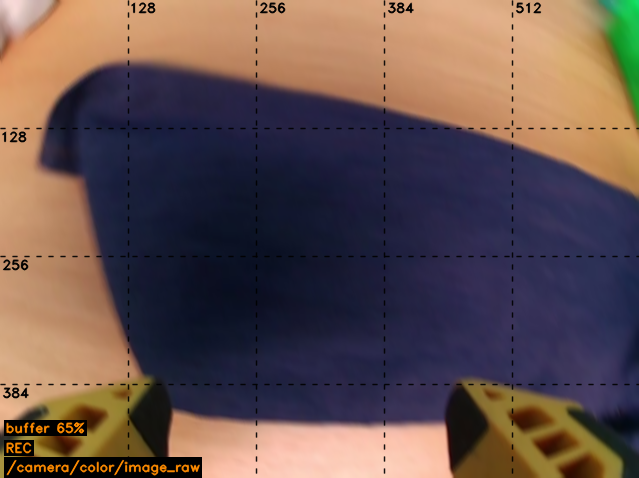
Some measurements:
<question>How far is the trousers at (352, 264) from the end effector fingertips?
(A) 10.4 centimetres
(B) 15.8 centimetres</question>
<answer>(A)</answer>
